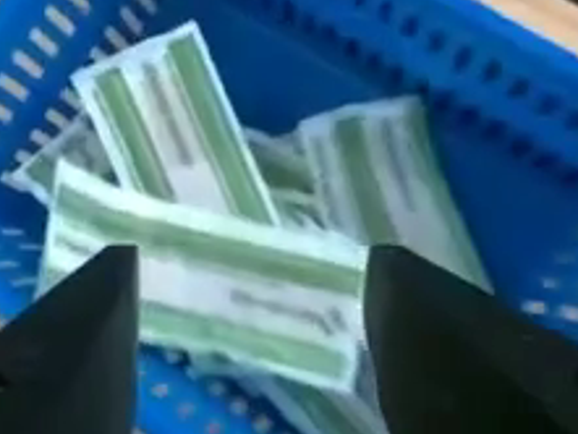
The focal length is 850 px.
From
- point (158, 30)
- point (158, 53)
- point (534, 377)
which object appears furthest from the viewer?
point (158, 30)

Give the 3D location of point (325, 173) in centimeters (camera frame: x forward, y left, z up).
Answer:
(22.5, -0.9, 1.2)

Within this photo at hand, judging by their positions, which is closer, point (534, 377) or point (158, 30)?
point (534, 377)

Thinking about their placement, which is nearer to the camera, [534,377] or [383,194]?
[534,377]

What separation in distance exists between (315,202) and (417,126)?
0.03 meters

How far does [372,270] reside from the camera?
10.5cm

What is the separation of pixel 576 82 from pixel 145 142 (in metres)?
0.10

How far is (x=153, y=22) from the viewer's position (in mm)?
242

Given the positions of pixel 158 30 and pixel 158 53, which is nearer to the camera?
pixel 158 53

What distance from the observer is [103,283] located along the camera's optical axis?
91 millimetres

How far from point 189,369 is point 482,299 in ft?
0.42

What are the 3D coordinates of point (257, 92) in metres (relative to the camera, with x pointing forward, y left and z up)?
(0.241, 0.009, 0.036)

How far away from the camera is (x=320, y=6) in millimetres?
218

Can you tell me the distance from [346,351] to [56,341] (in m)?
0.13

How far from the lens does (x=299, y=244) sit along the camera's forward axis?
8.08 inches

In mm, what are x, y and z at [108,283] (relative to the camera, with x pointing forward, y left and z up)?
(91, 20, -7)

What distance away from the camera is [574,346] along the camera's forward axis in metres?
0.08

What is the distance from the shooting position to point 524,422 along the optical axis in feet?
0.23

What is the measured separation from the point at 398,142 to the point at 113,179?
0.07m

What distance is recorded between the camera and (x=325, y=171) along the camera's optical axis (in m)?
0.23

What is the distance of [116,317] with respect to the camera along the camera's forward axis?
0.08 m

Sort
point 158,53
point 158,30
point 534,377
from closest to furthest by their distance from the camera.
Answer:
1. point 534,377
2. point 158,53
3. point 158,30

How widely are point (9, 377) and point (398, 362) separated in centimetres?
4.5
